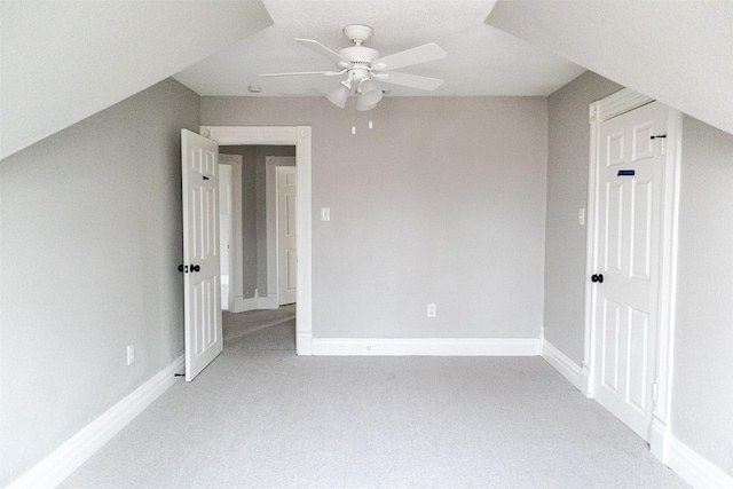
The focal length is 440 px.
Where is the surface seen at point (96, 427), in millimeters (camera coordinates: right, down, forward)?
(-1514, 1029, 2461)

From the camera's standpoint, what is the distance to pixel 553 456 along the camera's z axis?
2.39 meters

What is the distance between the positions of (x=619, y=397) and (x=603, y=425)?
0.73ft

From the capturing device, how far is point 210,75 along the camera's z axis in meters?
3.40

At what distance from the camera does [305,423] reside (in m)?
2.76

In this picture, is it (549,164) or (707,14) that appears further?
(549,164)

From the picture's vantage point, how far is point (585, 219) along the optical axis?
328cm

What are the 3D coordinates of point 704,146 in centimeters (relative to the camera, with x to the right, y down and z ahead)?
(163, -48, 212)

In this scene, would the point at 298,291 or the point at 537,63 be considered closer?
the point at 537,63

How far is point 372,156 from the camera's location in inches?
160

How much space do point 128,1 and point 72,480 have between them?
220 centimetres

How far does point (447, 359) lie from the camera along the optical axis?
4.04 meters

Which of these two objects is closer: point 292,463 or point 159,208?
point 292,463

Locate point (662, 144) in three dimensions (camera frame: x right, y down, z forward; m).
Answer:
(1.63, -0.55, 2.42)

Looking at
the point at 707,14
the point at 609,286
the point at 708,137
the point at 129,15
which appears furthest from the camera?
the point at 609,286

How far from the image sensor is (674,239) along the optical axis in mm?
2320

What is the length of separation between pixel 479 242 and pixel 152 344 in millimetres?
2854

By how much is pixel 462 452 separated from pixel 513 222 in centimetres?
230

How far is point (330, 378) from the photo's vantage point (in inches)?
139

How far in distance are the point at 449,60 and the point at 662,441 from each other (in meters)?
2.67

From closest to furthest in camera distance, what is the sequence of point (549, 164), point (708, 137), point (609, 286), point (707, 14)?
point (707, 14) < point (708, 137) < point (609, 286) < point (549, 164)

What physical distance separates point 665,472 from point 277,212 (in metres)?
5.18

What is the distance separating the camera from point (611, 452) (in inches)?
95.7
